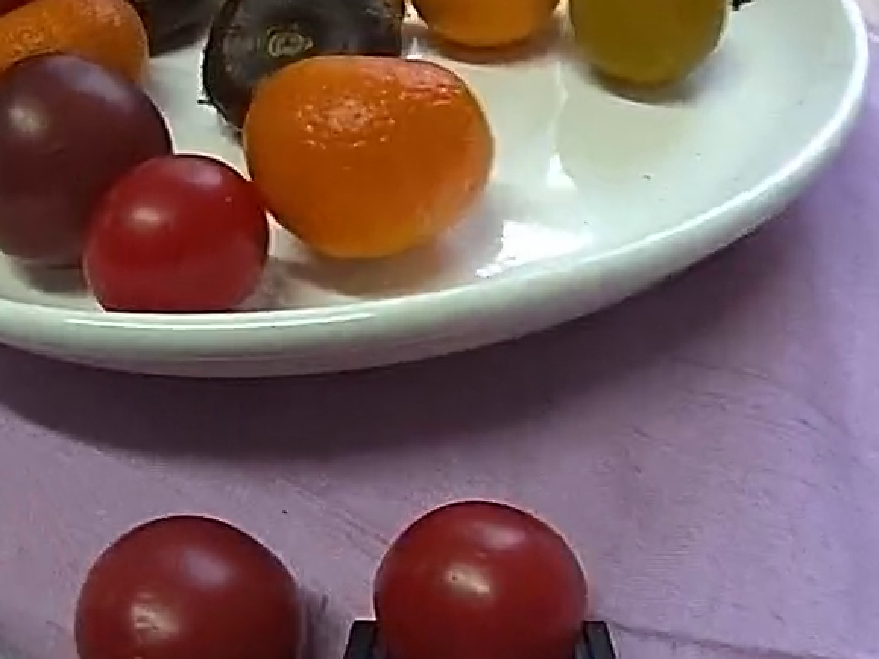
With y growing downward, would a filter keeping objects whose y is greater than the y of the orange seen at (371, 158) keep the red tomato seen at (480, 597)?
=> yes
Scanning this photo from top to bottom, which do you reach first, the orange seen at (371, 158) or the red tomato seen at (480, 597)?
=> the orange
